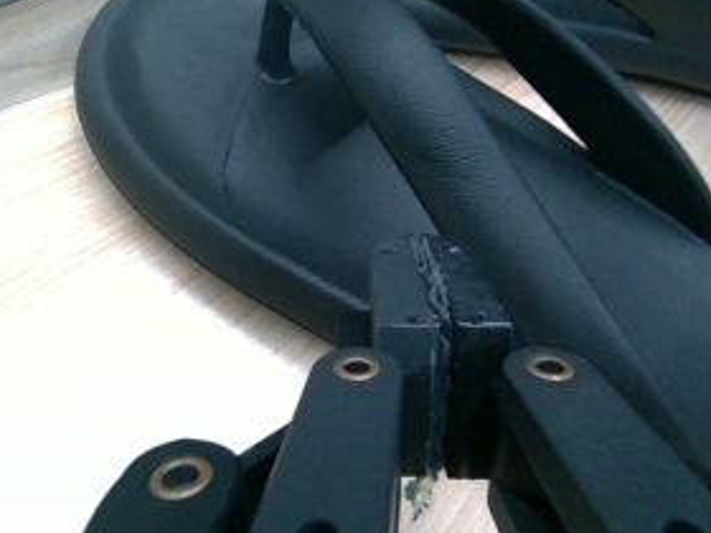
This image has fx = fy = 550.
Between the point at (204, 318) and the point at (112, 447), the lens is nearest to the point at (112, 447).
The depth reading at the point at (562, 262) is 129 mm.
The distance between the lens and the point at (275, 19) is 169 mm.
